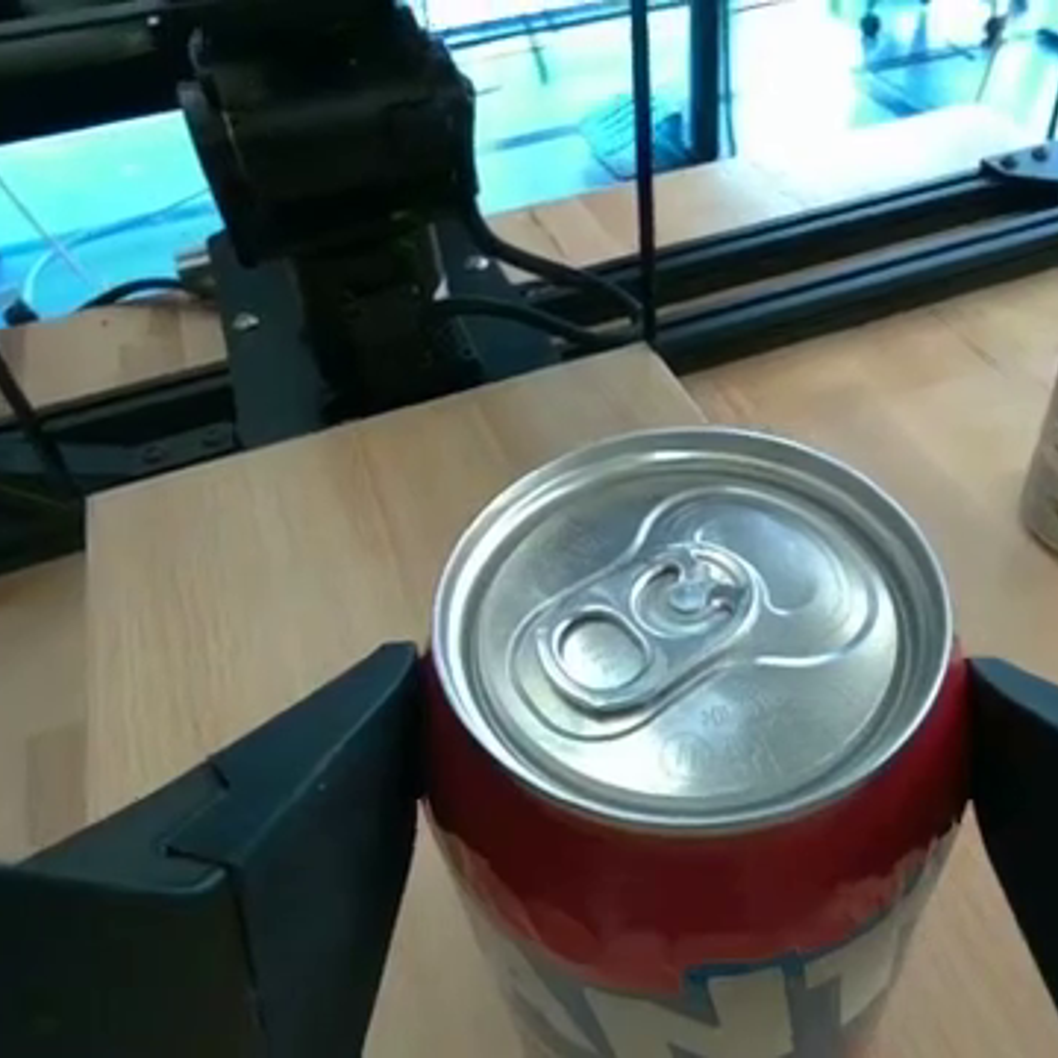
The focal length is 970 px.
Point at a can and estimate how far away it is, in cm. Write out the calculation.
Position in the image: (697, 745)
Endpoints: (427, 743), (965, 743)
Size in pixels = 965 − 427 = 538 px
Real size ≈ 5.4 cm
Depth = focal length × real size / size in pixels = 970 × 5.4 / 538 = 9.7 cm
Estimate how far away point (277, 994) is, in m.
0.066
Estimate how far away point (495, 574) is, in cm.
10.3
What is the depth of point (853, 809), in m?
0.087
